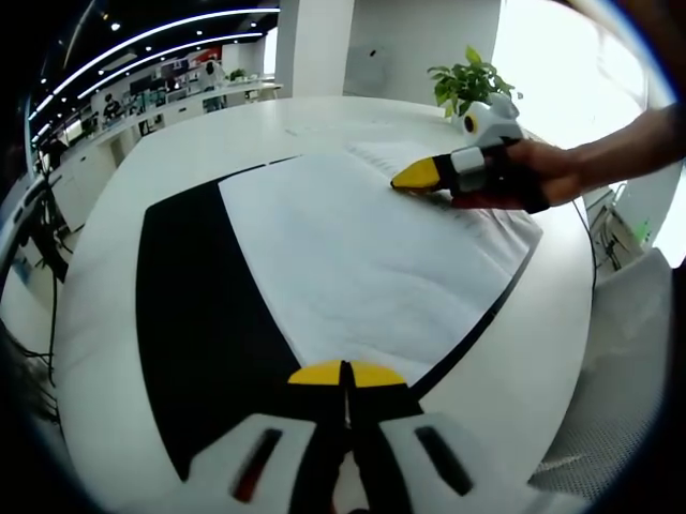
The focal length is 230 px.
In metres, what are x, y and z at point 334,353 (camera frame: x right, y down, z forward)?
(-0.006, 0.057, 0.124)

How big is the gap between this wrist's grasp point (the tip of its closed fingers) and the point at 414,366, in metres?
0.039

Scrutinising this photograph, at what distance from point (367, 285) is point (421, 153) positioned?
1.045 feet

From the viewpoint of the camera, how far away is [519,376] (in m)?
0.116

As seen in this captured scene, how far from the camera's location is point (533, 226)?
0.237 m

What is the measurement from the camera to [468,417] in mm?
100

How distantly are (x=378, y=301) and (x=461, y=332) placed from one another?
6.4 centimetres

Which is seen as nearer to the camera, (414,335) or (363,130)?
(414,335)

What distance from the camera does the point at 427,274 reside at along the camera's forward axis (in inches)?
6.62

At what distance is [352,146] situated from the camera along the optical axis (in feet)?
1.098

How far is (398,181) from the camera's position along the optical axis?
220mm

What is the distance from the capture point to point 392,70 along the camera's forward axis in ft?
7.101

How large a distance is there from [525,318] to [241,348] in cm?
23.0

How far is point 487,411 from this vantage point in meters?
0.101

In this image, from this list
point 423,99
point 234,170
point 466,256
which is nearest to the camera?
point 466,256

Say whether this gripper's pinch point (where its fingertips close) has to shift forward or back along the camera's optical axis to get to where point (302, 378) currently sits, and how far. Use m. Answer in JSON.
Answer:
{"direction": "back", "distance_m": 0.030}

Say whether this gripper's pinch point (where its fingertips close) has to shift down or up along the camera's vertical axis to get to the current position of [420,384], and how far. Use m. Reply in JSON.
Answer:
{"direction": "down", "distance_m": 0.019}

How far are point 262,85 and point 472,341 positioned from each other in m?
2.794

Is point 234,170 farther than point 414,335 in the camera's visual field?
Yes

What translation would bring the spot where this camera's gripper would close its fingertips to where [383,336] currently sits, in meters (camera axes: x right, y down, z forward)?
(0.020, -0.009, 0.018)

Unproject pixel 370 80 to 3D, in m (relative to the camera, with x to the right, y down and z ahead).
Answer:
(0.350, -2.529, 2.500)

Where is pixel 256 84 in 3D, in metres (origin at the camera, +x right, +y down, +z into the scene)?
(-1.093, -2.125, 2.004)

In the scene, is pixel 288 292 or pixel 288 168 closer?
pixel 288 292

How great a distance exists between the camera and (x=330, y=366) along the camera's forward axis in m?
0.096

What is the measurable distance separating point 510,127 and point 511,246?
13.6 centimetres

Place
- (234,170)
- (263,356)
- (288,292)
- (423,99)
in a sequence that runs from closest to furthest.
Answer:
1. (263,356)
2. (288,292)
3. (234,170)
4. (423,99)

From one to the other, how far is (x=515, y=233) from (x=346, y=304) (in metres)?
0.227
